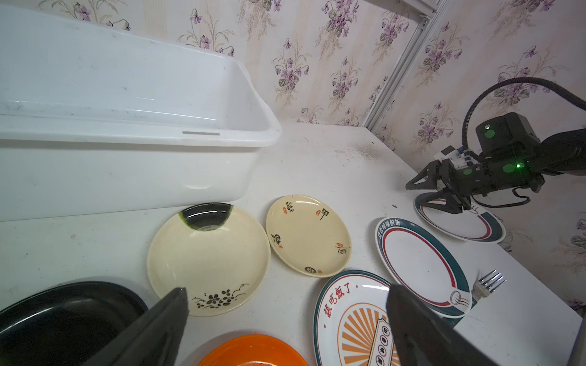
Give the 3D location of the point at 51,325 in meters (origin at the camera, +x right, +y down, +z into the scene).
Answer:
(-0.215, 0.123, 0.186)

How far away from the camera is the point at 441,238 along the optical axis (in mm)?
472

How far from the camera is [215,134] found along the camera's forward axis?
23.2 centimetres

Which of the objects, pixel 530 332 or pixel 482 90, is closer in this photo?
pixel 530 332

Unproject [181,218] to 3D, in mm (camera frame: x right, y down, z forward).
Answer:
(-153, 51, 293)

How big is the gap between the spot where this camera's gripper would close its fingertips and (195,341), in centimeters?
18.9

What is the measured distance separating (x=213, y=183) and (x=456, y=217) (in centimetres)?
58.6

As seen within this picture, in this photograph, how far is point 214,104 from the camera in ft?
1.622

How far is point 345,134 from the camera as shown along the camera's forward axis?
0.732 metres

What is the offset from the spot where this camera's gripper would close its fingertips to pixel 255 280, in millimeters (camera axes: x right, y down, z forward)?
(-44, 71, 174)

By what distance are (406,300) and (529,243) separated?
76.0 centimetres

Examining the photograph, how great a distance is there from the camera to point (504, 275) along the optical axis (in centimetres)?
44.6

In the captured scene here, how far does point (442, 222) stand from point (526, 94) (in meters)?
0.389

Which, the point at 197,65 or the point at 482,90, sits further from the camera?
the point at 482,90

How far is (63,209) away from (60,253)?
49 mm

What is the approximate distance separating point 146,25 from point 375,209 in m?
0.614

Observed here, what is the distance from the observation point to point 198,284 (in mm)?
250

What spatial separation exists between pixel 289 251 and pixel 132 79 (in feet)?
1.434

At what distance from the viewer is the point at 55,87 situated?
1.217ft

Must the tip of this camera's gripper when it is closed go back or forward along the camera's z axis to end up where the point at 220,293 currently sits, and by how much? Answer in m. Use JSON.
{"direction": "forward", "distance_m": 0.156}

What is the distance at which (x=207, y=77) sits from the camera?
457 millimetres

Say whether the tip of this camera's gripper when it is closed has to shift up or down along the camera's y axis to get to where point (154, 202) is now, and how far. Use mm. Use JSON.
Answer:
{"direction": "up", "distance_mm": 22}

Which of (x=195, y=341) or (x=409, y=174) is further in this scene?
(x=409, y=174)

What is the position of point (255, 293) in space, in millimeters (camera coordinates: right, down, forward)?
(-41, 128, 250)

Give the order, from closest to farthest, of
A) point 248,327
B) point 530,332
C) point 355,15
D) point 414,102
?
1. point 248,327
2. point 530,332
3. point 355,15
4. point 414,102

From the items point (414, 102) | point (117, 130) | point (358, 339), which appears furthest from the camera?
point (414, 102)

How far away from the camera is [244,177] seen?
12.68 inches
